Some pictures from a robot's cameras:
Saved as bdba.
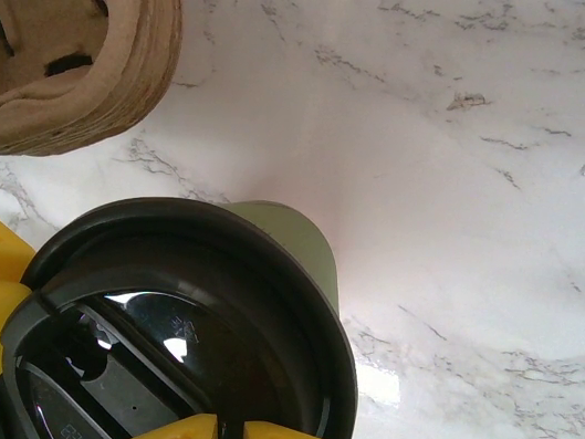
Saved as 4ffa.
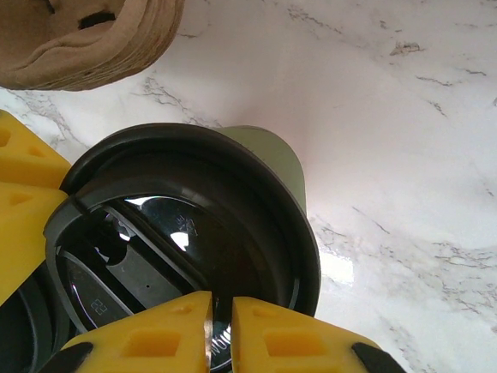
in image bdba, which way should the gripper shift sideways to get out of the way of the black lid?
right
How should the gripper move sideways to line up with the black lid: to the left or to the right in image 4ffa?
left
